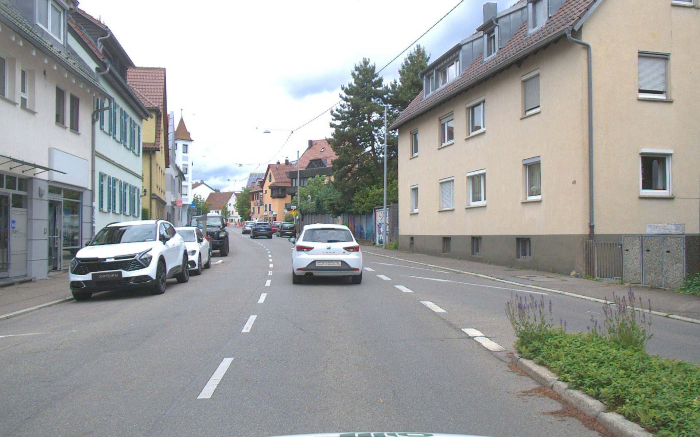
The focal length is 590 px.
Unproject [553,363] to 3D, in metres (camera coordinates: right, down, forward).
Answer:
(1.96, 1.41, 5.85)

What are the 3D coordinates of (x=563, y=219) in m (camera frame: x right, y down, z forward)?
(6.50, 0.14, 18.43)

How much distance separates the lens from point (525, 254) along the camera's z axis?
2097 centimetres

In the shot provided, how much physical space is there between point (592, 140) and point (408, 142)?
15689 millimetres

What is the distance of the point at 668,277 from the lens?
1418 centimetres

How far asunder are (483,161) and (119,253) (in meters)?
15.5

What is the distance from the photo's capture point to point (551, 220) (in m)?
19.0

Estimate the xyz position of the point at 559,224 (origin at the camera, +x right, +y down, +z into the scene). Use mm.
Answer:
(6442, 283, 18595)

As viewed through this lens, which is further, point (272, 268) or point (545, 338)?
point (272, 268)

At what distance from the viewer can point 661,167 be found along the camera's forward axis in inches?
727

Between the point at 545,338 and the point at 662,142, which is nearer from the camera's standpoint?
the point at 545,338

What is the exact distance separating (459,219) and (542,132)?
7.06 m

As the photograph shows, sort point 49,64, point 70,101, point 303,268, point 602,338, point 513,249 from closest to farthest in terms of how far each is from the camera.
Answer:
1. point 602,338
2. point 303,268
3. point 49,64
4. point 70,101
5. point 513,249

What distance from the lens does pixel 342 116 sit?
4080 cm

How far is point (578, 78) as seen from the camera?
17.7m

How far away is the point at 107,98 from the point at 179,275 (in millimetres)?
9135

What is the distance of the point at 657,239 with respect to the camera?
47.6 ft

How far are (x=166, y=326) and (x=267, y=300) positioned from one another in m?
2.94

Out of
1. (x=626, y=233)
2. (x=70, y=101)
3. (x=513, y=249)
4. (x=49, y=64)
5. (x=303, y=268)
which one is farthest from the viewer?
(x=513, y=249)

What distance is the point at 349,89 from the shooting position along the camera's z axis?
4088cm

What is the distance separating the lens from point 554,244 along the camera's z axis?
1891 cm

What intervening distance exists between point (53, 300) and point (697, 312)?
13.0 meters
